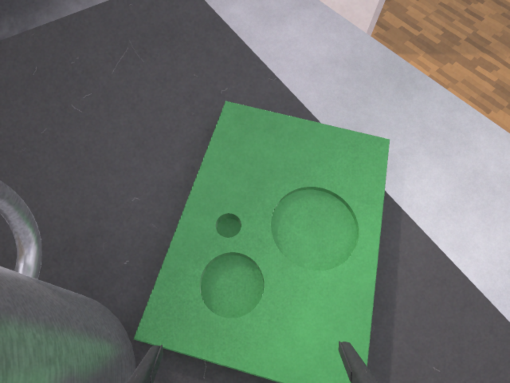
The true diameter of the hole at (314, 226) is 5 cm.
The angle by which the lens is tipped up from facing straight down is 26°.
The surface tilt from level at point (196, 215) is 0°.
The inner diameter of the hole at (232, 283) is 3 cm.
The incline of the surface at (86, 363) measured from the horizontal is 90°.
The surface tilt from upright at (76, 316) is 0°.
